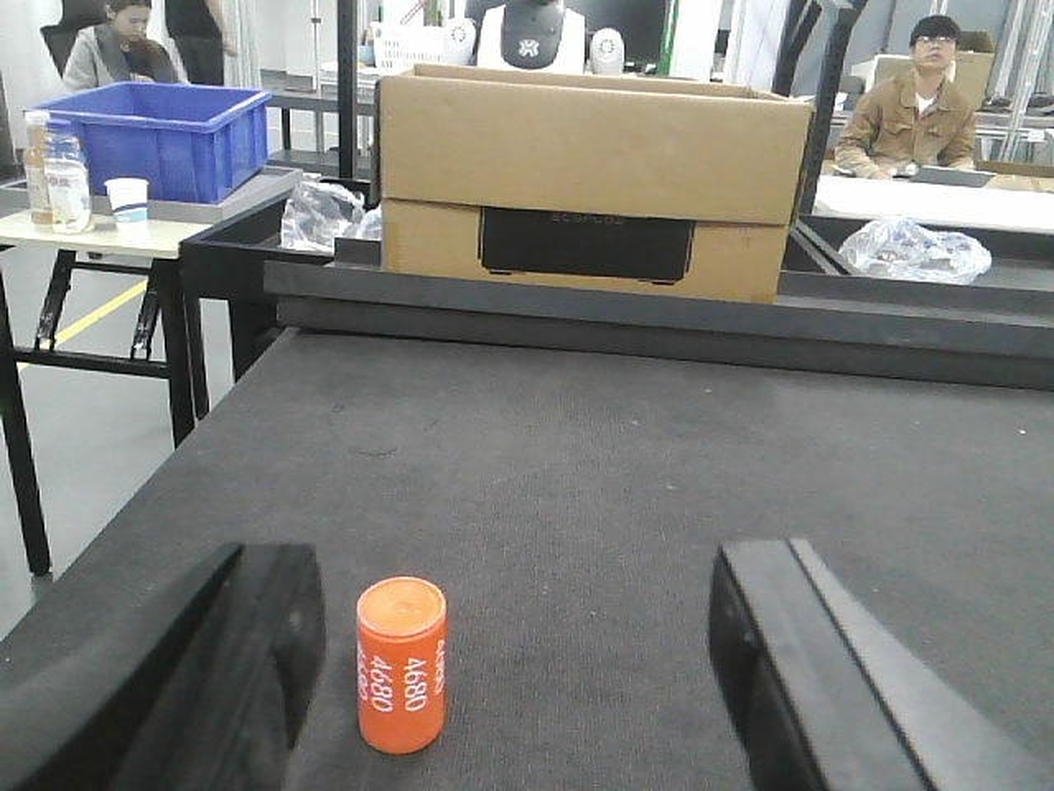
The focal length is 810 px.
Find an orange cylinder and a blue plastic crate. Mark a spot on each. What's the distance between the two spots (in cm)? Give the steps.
Orange cylinder: pixel (401, 610), depth ≈ 40.2 cm
Blue plastic crate: pixel (188, 139), depth ≈ 133.4 cm
Difference in the image plane ≈ 67.0 cm
Depth difference = 133.4 - 40.2 = 93.2 cm
Straight-line distance = sqrt(difference in the image plane^2 + depth difference^2) = sqrt(67.0^2 + 93.2^2) = 114.8 cm
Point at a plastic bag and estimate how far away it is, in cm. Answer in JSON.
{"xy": [891, 248], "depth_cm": 151.8}
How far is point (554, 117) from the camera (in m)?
0.842
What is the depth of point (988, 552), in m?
0.623
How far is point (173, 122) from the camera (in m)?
1.323
